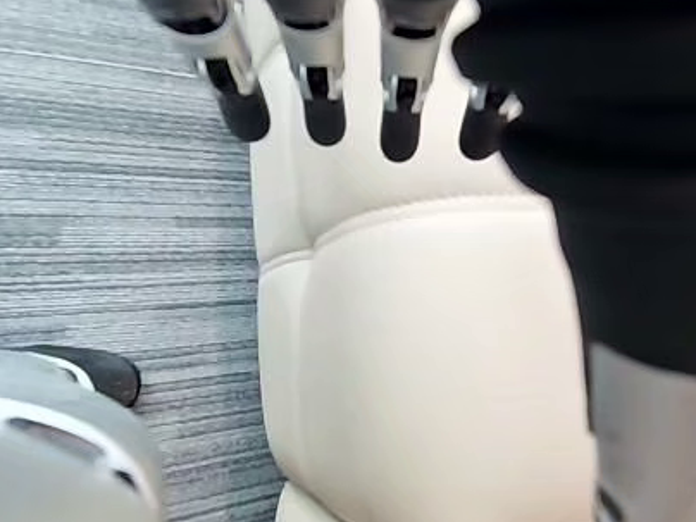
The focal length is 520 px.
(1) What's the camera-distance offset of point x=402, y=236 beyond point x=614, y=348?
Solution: 22 centimeters
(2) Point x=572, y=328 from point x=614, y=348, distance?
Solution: 23 centimeters
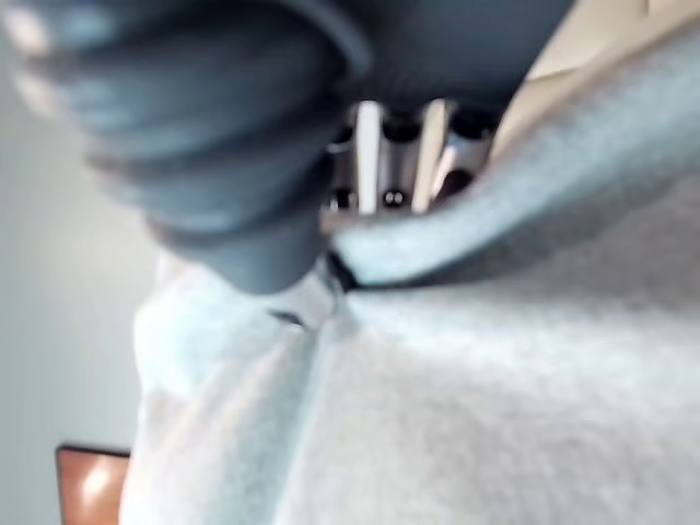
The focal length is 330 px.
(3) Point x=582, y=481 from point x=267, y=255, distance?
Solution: 7 centimeters
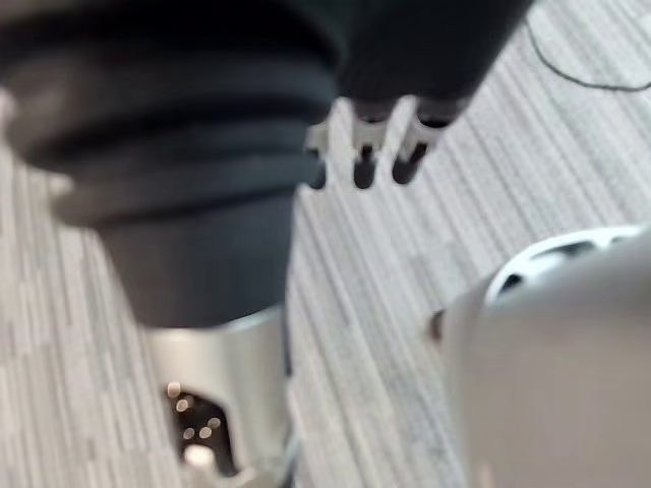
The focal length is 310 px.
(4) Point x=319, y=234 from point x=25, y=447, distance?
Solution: 123 centimeters
